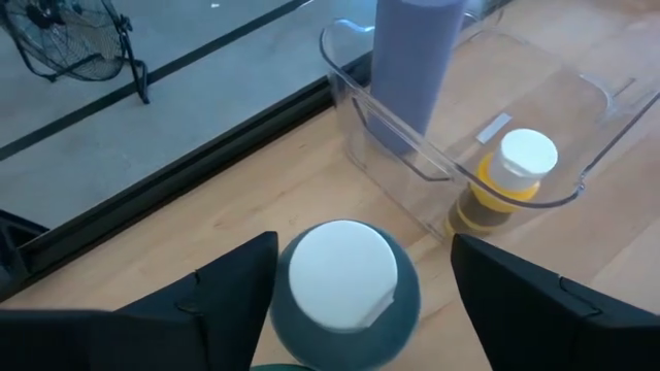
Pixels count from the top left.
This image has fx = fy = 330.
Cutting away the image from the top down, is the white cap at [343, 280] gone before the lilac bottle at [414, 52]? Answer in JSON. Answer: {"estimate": "no"}
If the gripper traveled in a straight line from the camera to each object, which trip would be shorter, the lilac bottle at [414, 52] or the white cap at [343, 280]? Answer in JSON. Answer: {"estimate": "the white cap"}
